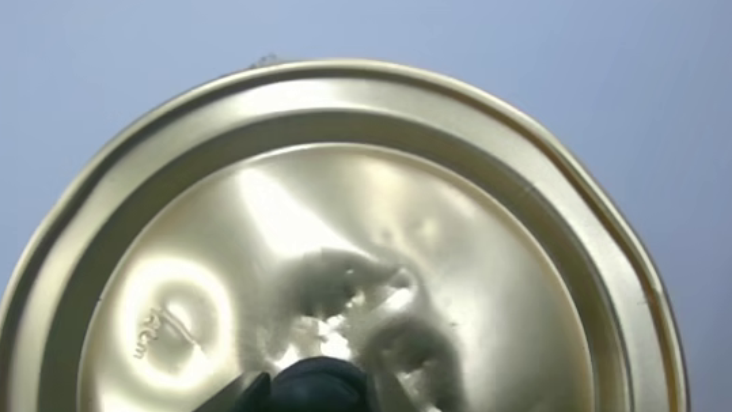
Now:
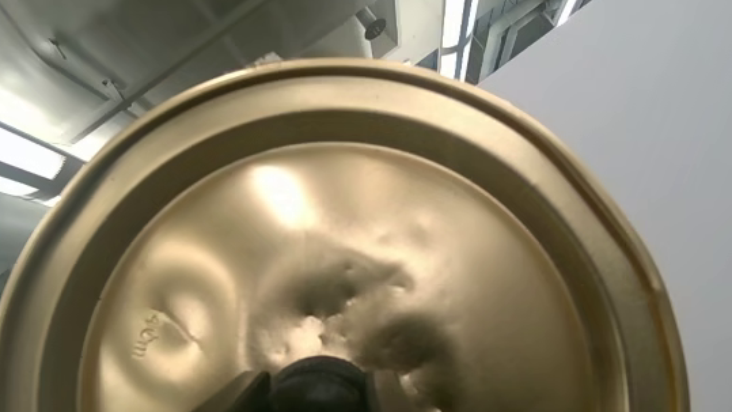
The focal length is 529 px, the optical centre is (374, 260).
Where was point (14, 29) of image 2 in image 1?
out of view
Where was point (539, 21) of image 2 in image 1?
out of view
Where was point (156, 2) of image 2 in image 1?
out of view
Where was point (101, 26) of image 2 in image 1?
out of view
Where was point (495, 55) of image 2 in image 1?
out of view
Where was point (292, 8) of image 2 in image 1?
out of view
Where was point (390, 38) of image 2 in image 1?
out of view
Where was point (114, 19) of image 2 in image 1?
out of view
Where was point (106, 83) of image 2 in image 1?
out of view
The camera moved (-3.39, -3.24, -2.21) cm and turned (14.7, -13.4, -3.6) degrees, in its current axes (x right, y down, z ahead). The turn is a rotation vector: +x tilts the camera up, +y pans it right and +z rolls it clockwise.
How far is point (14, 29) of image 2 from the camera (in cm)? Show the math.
Match in image 1: out of view, so can't triangulate
Depth ≈ 145.2 cm
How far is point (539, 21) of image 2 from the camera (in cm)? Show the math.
Match in image 1: out of view, so can't triangulate
Depth ≈ 321.8 cm
